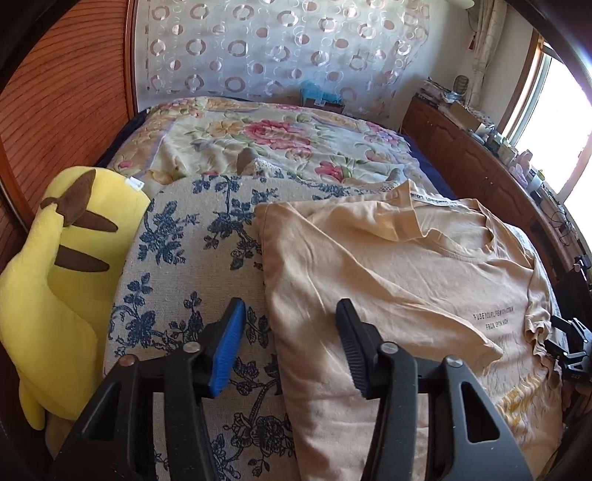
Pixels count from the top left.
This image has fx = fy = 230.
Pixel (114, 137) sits 60.1 cm from the camera.
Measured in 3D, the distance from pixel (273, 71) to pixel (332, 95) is 50.4 cm.
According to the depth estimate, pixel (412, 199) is 20.7 cm from the camera.
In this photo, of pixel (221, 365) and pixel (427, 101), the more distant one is pixel (427, 101).
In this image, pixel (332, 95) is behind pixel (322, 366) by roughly 139.9 cm.
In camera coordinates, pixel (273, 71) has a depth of 133.9 cm.
